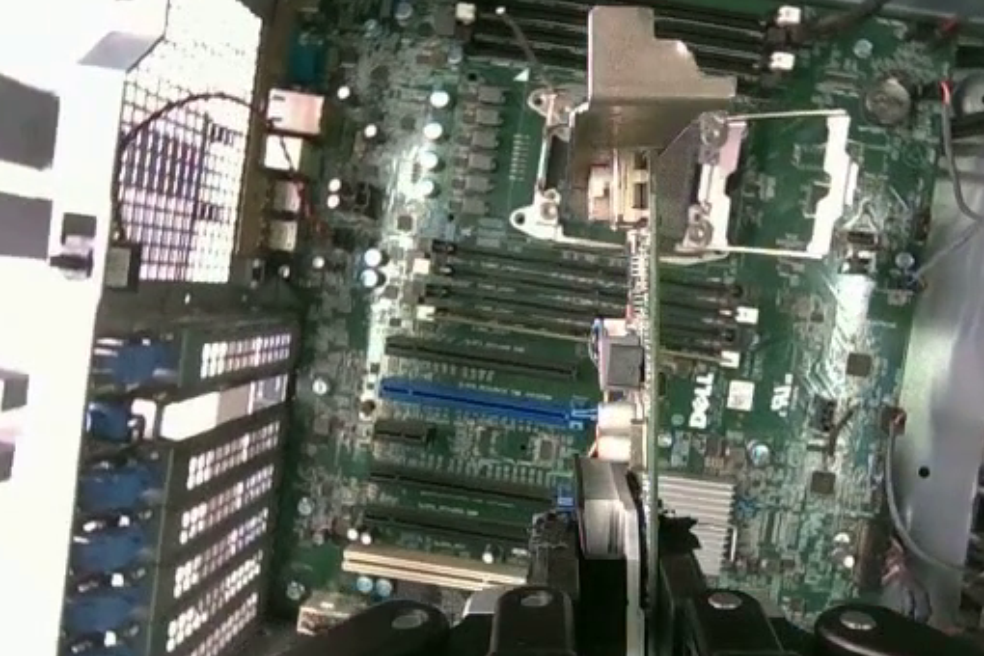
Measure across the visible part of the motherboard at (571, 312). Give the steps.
Real span ≈ 29.0 cm
Edges: (290, 280), (905, 350)
Span in pixels = √((905 - 290)² + (350 - 280)²) = 619 px
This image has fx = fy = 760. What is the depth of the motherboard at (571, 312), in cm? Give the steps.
Depth = focal length × real span / span in pixels = 760 × 29.0 / 619 = 35.6 cm
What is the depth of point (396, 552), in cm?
35.5
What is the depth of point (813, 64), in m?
0.350
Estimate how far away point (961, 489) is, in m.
0.372
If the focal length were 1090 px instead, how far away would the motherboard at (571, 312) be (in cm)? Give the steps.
Depth = focal length × real span / span in pixels = 1090 × 29.0 / 619 = 51.1 cm
